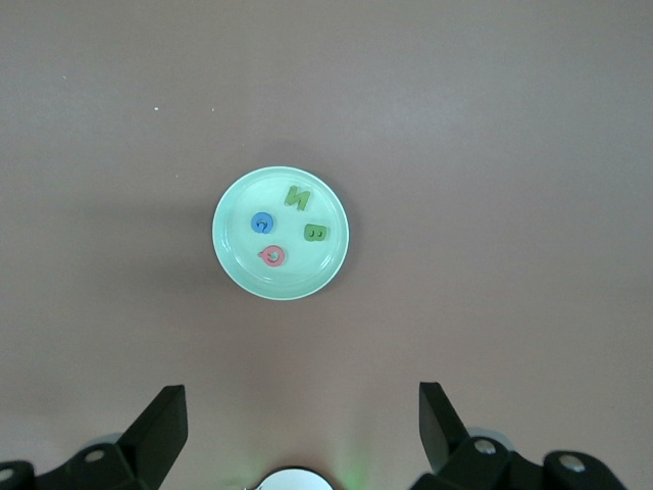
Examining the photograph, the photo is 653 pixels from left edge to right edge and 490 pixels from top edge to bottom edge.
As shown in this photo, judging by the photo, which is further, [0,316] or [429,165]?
[0,316]

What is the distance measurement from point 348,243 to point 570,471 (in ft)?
1.595

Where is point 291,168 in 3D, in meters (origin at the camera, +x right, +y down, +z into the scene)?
(-0.052, -0.109, 0.553)

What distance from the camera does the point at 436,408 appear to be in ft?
0.415

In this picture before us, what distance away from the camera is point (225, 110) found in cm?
56.0

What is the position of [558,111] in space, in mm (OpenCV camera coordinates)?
(324, -190, 552)

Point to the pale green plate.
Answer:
[233, 208]

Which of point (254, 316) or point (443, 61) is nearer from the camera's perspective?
point (443, 61)

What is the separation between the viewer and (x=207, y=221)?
23.49 inches

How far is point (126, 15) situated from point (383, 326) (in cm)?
58.1

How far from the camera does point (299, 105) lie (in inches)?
21.93

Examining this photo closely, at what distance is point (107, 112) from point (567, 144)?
66.3 cm

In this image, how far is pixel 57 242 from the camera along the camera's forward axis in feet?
1.997

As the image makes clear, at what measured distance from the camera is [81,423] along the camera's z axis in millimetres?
681

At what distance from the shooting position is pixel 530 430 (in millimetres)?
667

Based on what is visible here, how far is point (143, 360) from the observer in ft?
2.138

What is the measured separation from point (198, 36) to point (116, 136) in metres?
0.185
